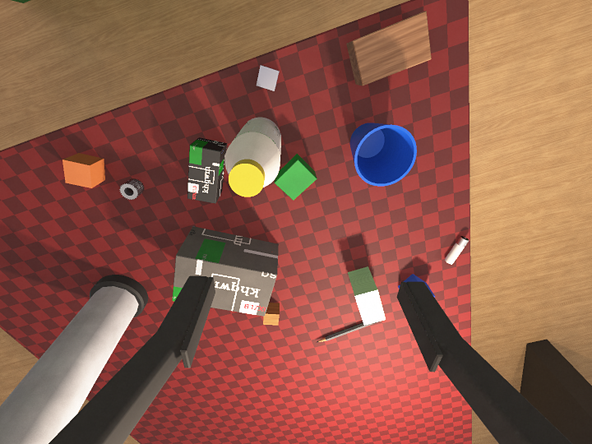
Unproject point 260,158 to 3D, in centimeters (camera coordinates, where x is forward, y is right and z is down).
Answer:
(25.3, -3.2, -5.8)

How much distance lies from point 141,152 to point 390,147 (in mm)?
336

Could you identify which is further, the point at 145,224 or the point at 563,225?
the point at 563,225

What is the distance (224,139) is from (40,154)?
252 mm

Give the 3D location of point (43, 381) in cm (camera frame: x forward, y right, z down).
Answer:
(31.9, -28.8, 18.1)

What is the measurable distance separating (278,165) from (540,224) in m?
1.438

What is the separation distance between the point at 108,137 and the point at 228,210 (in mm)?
183

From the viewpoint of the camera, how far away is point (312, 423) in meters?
0.735

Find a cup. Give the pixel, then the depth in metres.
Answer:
(382, 153), 0.383 metres

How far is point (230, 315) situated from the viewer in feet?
1.766

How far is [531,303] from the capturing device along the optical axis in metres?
1.456

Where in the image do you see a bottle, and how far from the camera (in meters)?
(253, 157), 0.250 meters

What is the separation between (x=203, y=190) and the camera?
367 mm

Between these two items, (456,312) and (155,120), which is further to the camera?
(456,312)

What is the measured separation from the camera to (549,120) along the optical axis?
1011 millimetres

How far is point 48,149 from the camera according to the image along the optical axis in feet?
1.242

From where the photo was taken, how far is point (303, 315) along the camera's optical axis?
21.44 inches

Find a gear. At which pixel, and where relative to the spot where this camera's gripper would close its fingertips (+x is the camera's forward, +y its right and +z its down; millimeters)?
(128, 189), offset (272, -244, -76)

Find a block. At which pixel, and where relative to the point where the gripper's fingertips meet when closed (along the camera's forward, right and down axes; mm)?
(295,177), offset (247, -6, -90)

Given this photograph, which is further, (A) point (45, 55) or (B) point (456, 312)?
(A) point (45, 55)

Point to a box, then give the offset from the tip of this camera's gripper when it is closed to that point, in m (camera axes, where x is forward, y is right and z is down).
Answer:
(205, 169), offset (0.226, -0.119, -0.096)

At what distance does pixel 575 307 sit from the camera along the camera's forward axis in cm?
147.8
